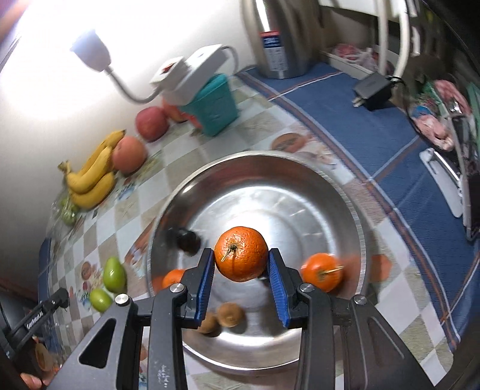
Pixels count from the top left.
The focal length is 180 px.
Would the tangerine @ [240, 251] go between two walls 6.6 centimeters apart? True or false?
true
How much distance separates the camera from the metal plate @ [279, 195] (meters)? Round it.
It's roughly 0.21 meters from the lens.
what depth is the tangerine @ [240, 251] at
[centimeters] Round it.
Depth: 11 centimeters.
